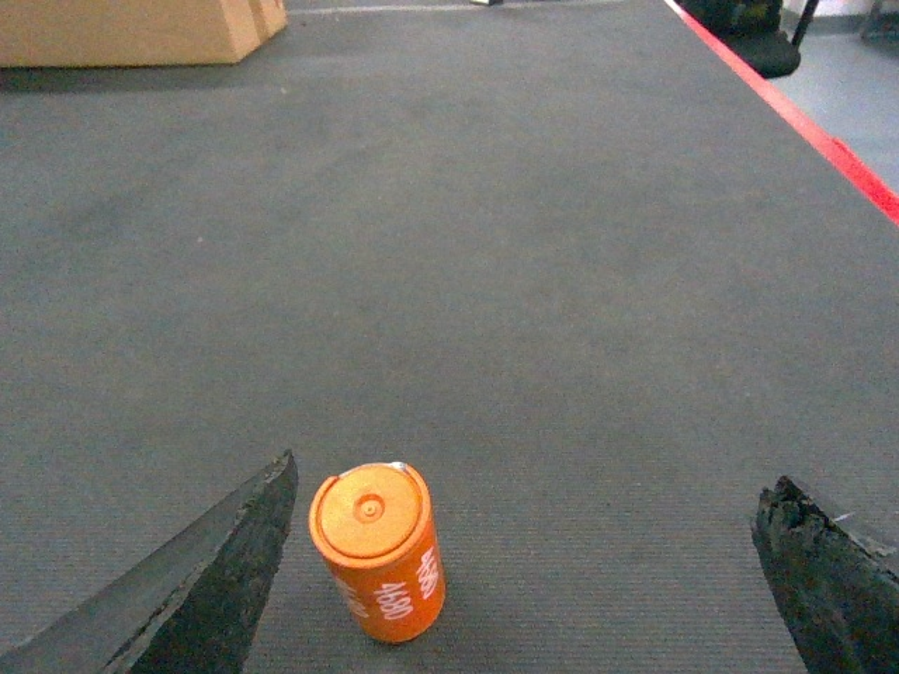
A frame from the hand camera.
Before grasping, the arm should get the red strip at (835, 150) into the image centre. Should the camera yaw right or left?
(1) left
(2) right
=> 2
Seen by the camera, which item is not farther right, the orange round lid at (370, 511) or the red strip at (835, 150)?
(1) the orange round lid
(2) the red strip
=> 1
